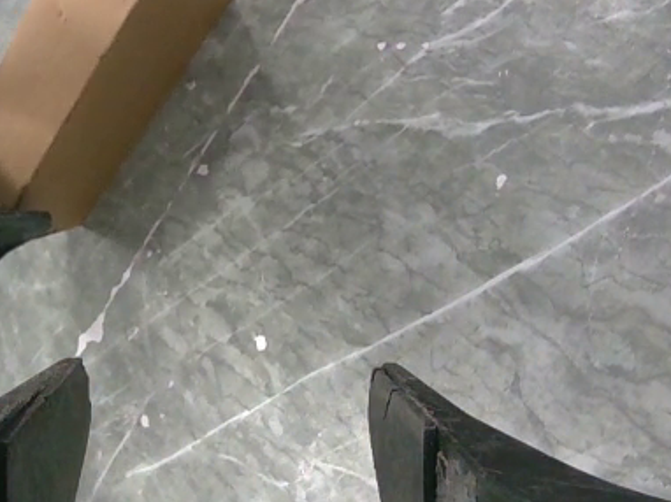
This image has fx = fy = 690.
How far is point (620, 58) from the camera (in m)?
0.230
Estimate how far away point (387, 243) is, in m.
0.285
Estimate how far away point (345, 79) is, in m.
0.319
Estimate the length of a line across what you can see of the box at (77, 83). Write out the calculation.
Actual span ≈ 8.9 cm
Edges: (10, 46), (148, 124)
Span in the image = √((148 - 10)² + (124 - 46)²) = 159 px
